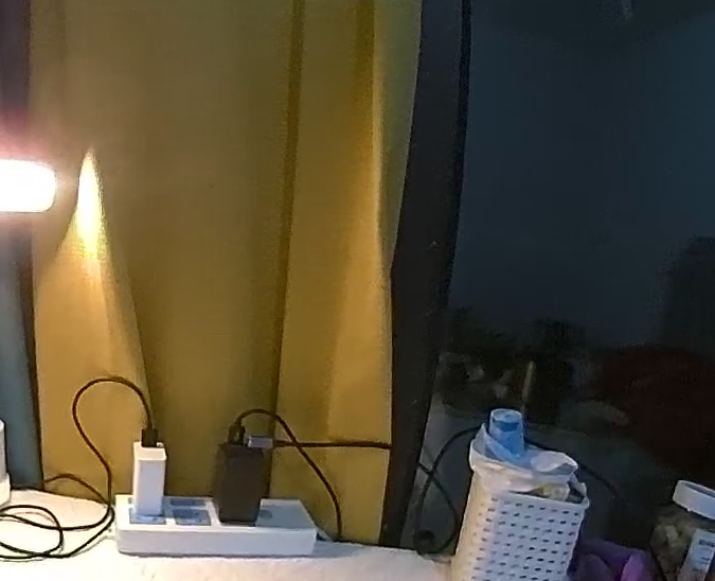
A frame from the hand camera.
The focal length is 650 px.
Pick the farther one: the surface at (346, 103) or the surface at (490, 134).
the surface at (490, 134)

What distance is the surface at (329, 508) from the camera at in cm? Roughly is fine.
61 cm

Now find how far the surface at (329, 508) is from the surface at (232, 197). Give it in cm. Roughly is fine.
31 cm

